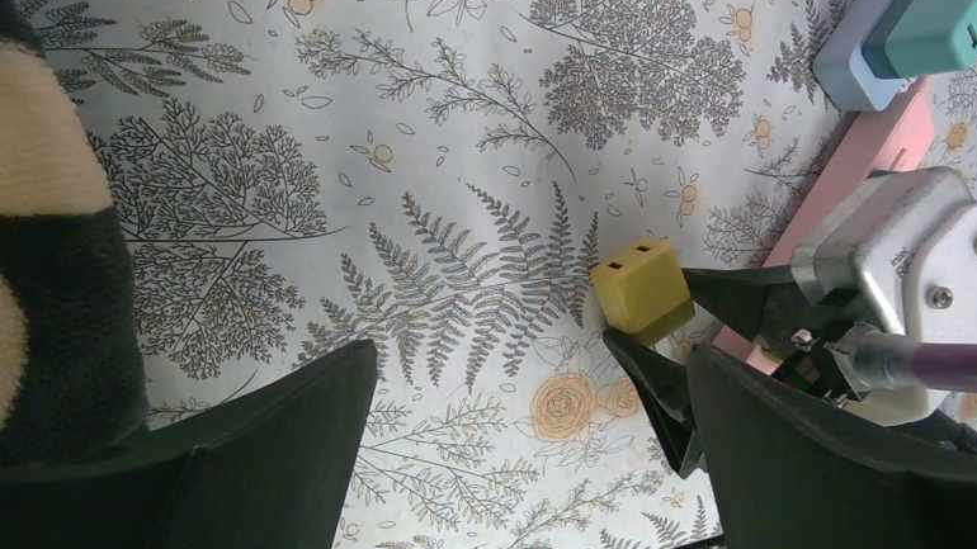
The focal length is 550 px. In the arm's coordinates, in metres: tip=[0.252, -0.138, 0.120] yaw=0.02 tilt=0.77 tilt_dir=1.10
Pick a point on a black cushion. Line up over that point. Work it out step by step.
Black cushion: at (57, 289)
Going straight down, the gripper lands at: (432, 275)
Gap right in the picture ≈ -0.106 m
Gap up in the picture ≈ 0.022 m, after correcting for the viewing angle (in raw pixels, the point is below the landing spot)
Picture right, in the arm's axes = (cos(yaw), sin(yaw)) = (cos(0.02), sin(0.02)) = (1.000, 0.020)
Picture up, in the arm's axes = (-sin(yaw), cos(yaw)) = (-0.020, 1.000)
Move = gap right × picture right + gap up × picture up = -0.106 × (1.000, 0.020) + 0.022 × (-0.020, 1.000) = (-0.106, 0.020) m
Target = tip + move = (0.252, -0.138) + (-0.106, 0.020) = (0.146, -0.118) m
Length of the move = √((-0.106)² + 0.020²) = 0.108 m
Lined up before the move (within 0.02 m)? 0.108 ≥ 0.02, so no
